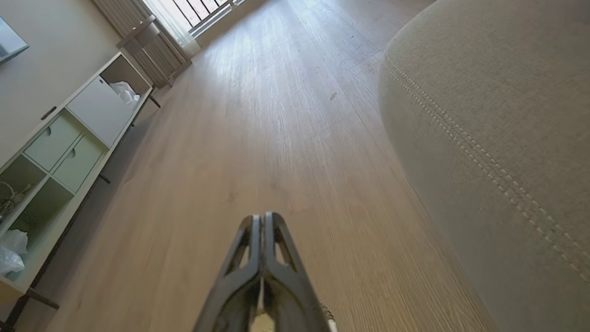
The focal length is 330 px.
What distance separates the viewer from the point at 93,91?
1827 millimetres

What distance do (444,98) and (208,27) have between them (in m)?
3.343

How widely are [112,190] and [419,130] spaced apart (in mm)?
1857

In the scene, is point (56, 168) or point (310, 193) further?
point (56, 168)

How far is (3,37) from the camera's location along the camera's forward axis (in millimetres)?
1709

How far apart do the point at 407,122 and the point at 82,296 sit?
1307 millimetres

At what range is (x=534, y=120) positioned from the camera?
0.217 metres

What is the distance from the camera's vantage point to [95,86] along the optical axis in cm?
186.4

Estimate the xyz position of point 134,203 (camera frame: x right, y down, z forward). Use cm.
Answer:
(-74.6, 17.6, 146.4)

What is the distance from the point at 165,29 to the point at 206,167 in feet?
7.188

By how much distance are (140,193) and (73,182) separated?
321 millimetres

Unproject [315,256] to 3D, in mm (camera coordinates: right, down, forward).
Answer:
(42, 192, 700)

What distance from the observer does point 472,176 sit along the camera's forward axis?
239 millimetres

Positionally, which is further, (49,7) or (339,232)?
(49,7)

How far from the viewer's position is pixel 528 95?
9.05 inches

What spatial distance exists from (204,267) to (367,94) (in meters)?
0.697

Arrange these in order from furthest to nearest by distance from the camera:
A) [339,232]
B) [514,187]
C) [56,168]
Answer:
[56,168]
[339,232]
[514,187]

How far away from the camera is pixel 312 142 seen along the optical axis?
1016mm

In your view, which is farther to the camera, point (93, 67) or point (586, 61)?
point (93, 67)

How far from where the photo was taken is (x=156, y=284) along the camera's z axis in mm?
937

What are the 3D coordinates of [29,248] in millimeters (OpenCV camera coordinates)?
(-1105, 347, 1247)

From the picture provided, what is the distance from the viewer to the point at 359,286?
60.3 cm

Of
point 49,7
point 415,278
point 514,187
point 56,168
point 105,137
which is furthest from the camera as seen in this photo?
point 49,7
